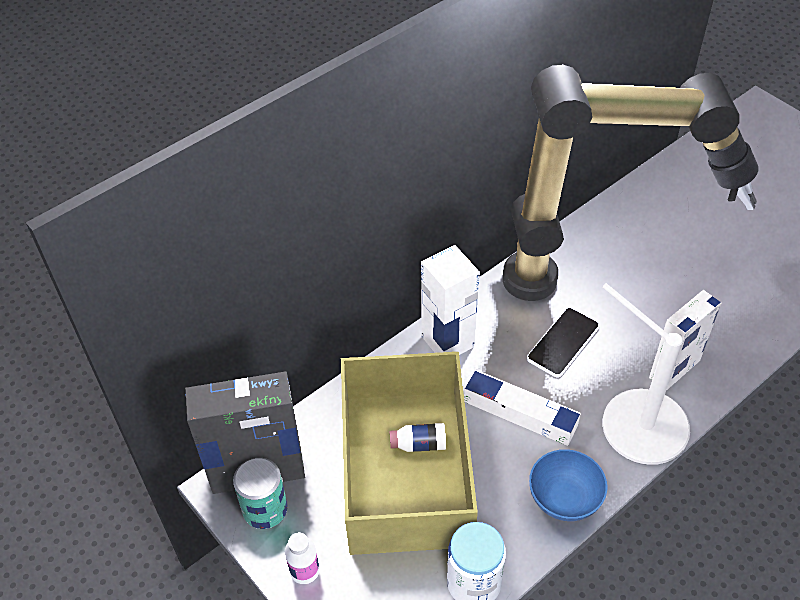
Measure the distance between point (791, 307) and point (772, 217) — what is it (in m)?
0.235

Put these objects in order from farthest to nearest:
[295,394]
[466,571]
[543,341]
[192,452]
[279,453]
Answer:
[295,394] > [192,452] > [543,341] > [279,453] > [466,571]

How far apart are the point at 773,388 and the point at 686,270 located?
720 mm

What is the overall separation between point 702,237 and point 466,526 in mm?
867

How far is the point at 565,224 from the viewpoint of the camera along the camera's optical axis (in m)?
2.026

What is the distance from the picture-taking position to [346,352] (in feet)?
6.943

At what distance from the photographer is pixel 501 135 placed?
2.010 metres

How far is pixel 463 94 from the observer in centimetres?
183.6

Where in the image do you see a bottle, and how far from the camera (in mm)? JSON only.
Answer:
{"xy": [302, 559], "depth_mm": 1497}

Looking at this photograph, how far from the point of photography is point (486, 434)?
67.65 inches

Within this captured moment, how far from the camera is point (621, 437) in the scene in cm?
169.3

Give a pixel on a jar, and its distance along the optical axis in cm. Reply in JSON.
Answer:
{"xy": [475, 562], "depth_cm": 143.2}

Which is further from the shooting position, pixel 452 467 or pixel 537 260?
pixel 537 260

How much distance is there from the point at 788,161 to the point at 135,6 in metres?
2.412

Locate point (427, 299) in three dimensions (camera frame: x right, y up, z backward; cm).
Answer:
(4.8, 0.1, -174.0)

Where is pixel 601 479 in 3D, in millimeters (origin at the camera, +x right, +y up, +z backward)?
(328, -292, -1618)

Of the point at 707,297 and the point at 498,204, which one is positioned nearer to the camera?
the point at 707,297

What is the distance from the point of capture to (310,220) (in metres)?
1.755

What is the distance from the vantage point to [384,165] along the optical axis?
1.804 meters
